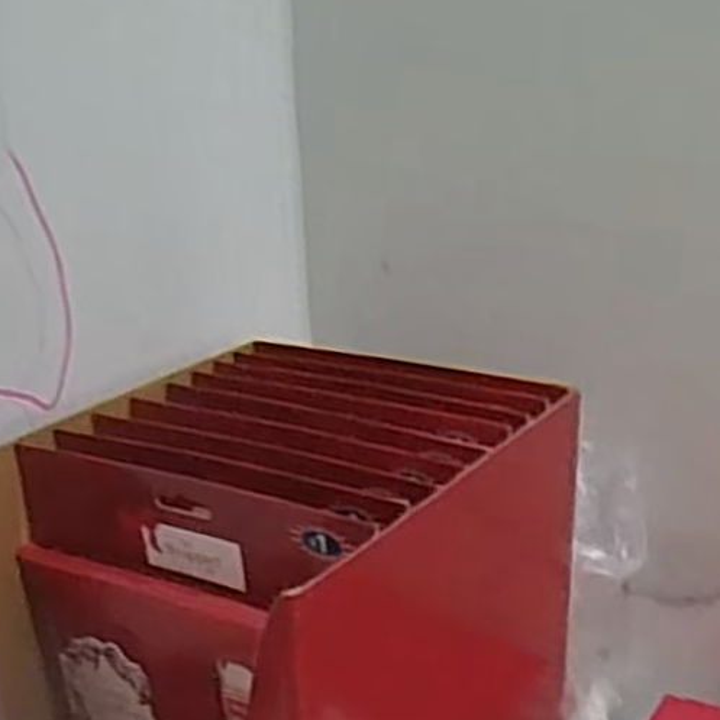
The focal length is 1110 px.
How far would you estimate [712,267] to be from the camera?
56.9 centimetres

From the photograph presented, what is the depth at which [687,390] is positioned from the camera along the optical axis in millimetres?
586

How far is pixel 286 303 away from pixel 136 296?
0.12 metres

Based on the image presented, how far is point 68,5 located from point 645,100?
0.28 m

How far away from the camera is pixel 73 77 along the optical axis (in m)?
0.56

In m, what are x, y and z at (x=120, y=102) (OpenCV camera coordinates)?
(-0.125, -0.131, 0.587)

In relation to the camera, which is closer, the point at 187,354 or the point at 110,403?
the point at 110,403

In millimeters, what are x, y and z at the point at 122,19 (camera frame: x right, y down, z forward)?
(-123, -171, 588)

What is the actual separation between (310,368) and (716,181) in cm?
22.1

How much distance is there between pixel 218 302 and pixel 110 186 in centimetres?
9.7

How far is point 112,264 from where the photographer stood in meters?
0.59

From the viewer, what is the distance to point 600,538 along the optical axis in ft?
2.01

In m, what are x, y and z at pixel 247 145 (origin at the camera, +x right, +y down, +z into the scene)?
(-0.066, -0.120, 0.655)

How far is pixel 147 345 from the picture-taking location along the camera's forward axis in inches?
23.98

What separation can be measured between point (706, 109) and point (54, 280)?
321 millimetres

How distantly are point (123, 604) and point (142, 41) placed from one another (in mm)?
292

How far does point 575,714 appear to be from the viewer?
0.61 meters

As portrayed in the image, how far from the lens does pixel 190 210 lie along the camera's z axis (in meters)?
0.63

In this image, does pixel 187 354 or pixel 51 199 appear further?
pixel 187 354

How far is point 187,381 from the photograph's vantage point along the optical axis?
60.3 centimetres
